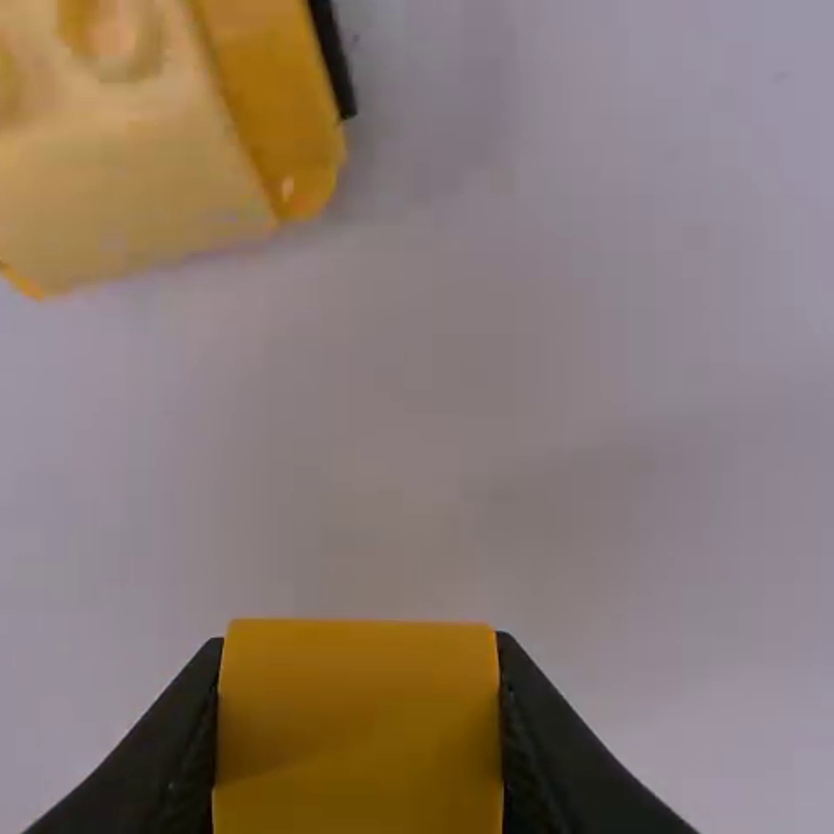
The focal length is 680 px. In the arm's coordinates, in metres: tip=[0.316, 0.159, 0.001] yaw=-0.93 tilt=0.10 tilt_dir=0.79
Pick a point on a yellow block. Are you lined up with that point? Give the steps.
Yellow block: pixel (357, 728)
Spot straight below the gripper: (356, 674)
Offset right in the image ≈ 0.000 m
Offset up in the image ≈ 0.007 m (as if seen from straight overhead; perspective puts the point's pixel below the landing spot)
Image right, in the arm's axes = (cos(yaw), sin(yaw)) = (cos(-0.93), sin(-0.93)) = (0.598, -0.802)
Image up, in the arm's axes = (-sin(yaw), cos(yaw)) = (0.802, 0.598)
Move = offset right × image right + offset up × image up = 0.000 × (0.598, -0.802) + 0.007 × (0.802, 0.598) = (0.006, 0.004) m
Goal = tip + move = (0.316, 0.159) + (0.006, 0.004) = (0.322, 0.163) m
Distance to move = √(0.006² + 0.004²) = 0.007 m
Lined up (within 0.02 m)? 0.007 < 0.02, so yes
